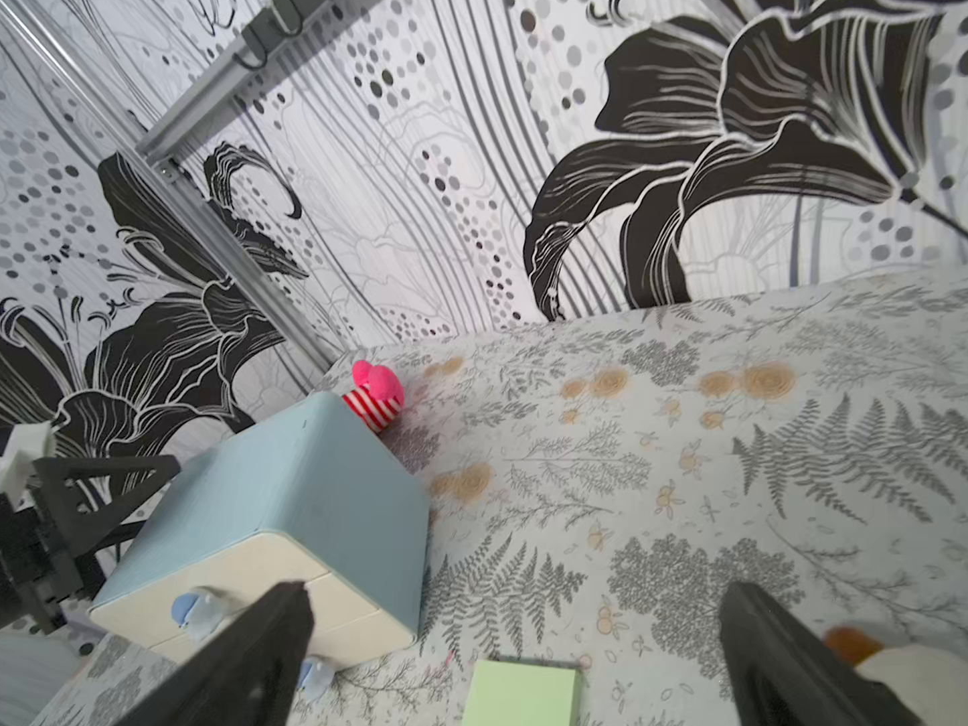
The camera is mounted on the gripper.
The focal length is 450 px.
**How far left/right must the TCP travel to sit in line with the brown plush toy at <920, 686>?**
Right 17.4 centimetres

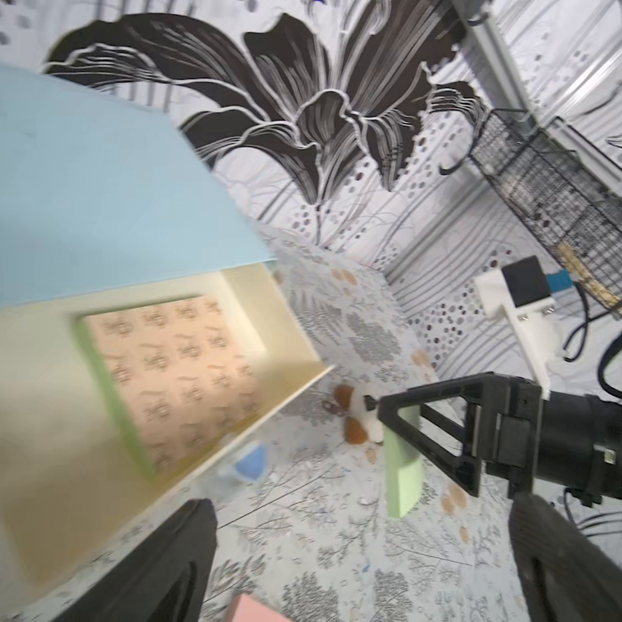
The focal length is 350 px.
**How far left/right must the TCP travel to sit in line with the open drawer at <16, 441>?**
Left 13.0 centimetres

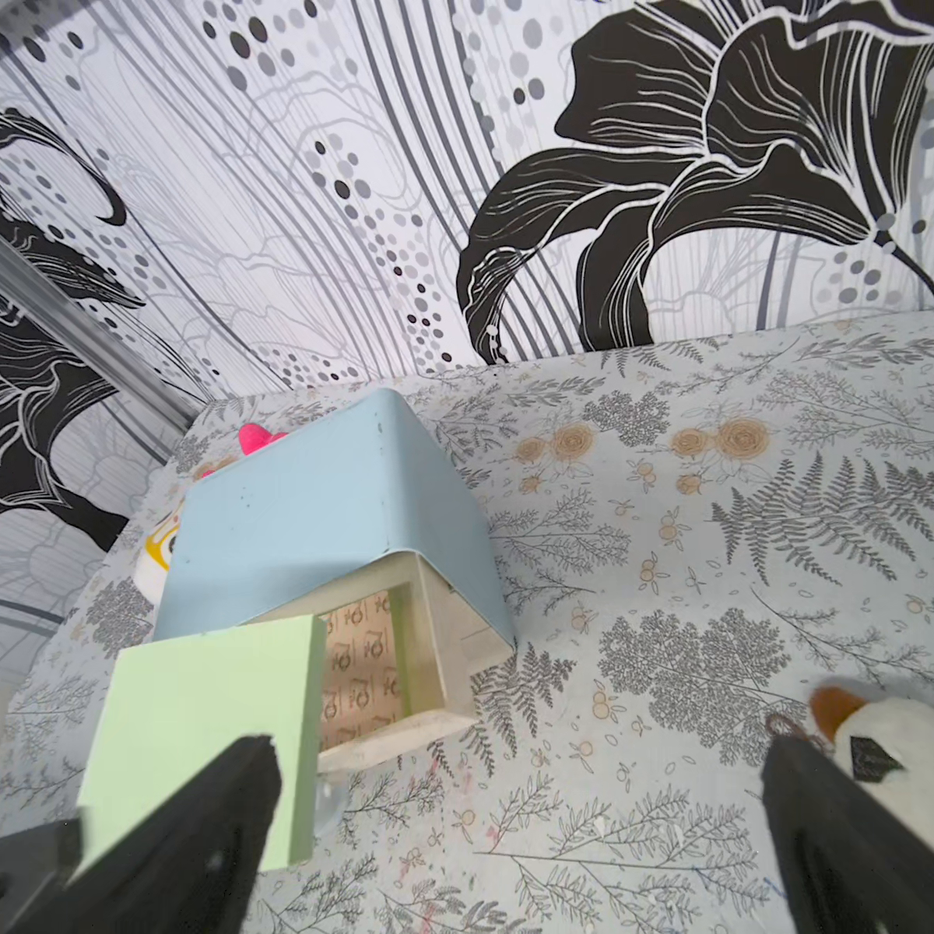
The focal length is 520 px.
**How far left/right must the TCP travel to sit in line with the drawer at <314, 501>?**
Left 12.6 centimetres

